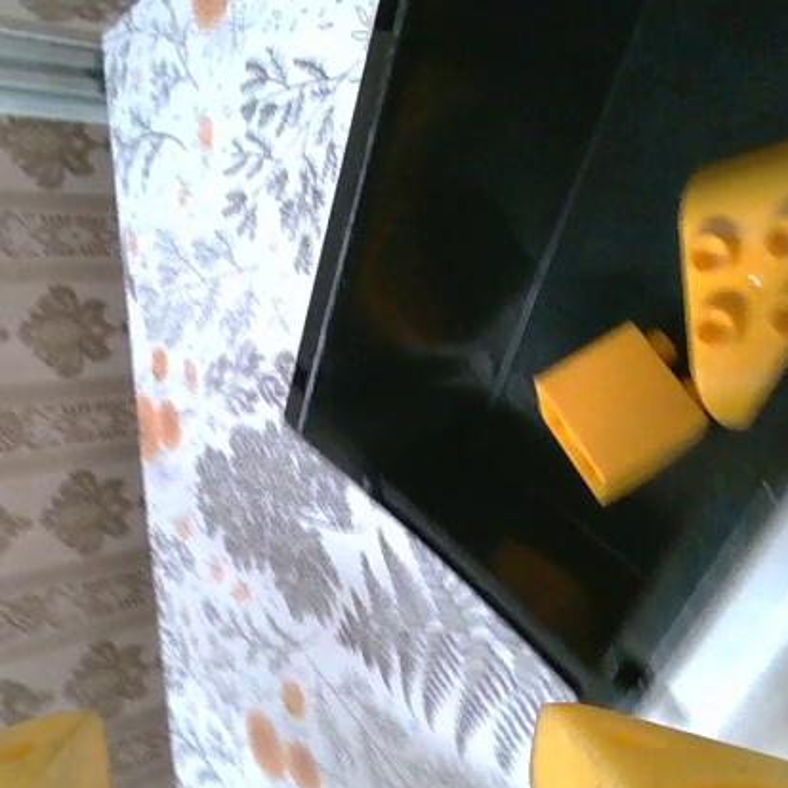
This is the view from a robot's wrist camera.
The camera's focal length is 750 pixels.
1. How far is the yellow brick at pixel column 617, row 409 from my fingertips?
12.9 centimeters
2. How far is the orange-yellow lego at pixel column 769, row 218 from my fingertips?
13.8 centimeters
